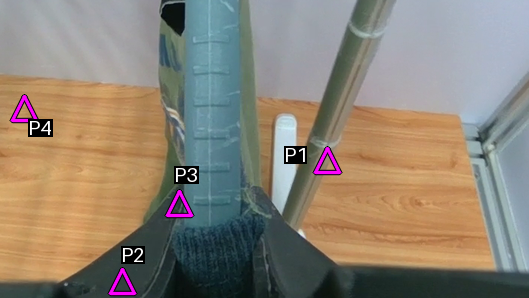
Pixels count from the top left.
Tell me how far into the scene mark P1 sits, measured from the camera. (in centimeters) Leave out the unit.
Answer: 40.0
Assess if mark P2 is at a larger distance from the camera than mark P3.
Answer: No.
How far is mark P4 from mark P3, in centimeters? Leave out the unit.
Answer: 63.2
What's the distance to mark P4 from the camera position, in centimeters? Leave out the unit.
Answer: 66.4
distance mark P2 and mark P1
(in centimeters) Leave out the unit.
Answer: 33.1
